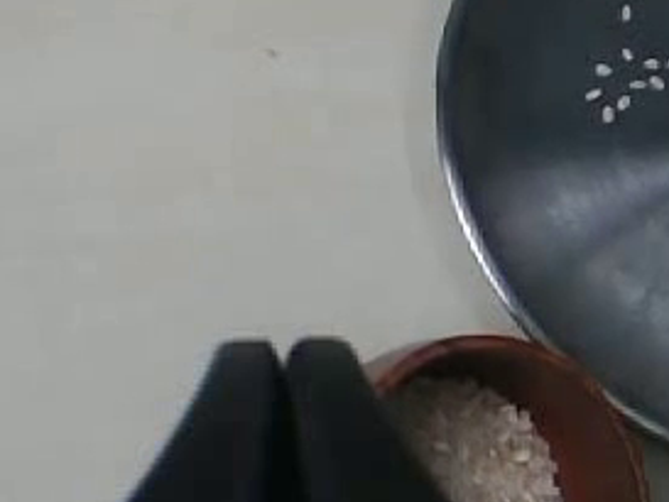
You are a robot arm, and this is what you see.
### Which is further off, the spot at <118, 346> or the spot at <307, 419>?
spot at <118, 346>

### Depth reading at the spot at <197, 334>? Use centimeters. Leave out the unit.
33.7

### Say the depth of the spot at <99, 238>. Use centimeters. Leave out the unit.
34.0

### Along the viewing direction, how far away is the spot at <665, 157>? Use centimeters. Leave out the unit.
37.7

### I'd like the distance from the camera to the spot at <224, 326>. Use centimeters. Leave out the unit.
34.0

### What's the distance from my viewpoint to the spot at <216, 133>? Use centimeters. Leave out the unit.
35.4

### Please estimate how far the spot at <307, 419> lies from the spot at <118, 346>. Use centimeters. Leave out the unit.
24.0

